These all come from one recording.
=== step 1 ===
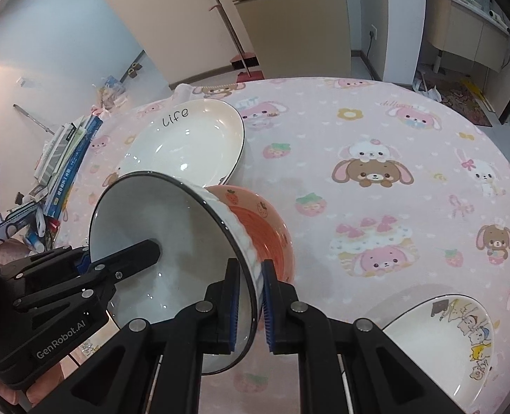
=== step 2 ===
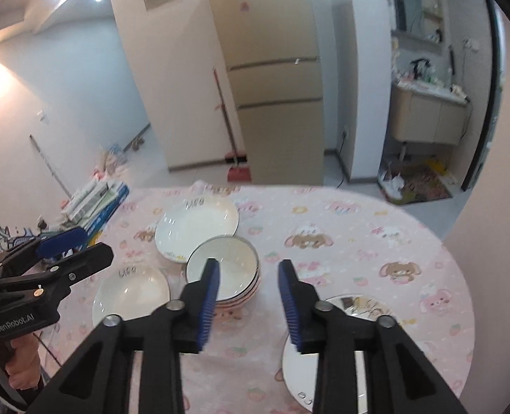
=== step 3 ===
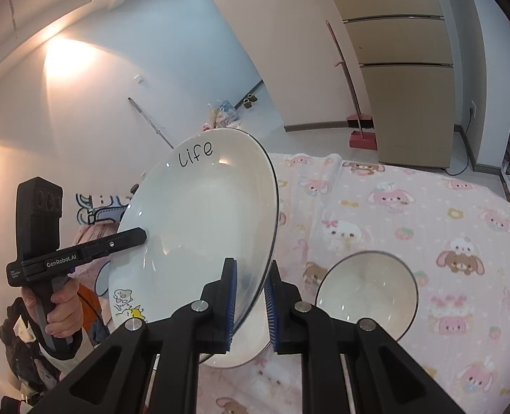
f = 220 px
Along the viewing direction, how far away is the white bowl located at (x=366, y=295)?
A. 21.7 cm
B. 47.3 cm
A.
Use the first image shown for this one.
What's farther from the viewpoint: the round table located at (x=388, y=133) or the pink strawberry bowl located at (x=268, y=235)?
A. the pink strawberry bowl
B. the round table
B.
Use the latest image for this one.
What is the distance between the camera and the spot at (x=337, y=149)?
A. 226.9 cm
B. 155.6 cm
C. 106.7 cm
B.
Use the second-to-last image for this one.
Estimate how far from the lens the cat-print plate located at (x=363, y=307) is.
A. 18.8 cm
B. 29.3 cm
B.
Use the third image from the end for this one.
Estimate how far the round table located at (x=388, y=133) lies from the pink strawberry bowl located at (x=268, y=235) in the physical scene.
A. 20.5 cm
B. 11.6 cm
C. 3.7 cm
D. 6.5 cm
A.
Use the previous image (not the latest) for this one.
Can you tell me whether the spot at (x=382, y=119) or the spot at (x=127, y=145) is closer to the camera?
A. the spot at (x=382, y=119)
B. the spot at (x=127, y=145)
A.
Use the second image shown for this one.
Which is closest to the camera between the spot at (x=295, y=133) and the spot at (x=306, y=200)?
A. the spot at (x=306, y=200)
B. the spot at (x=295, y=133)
A.
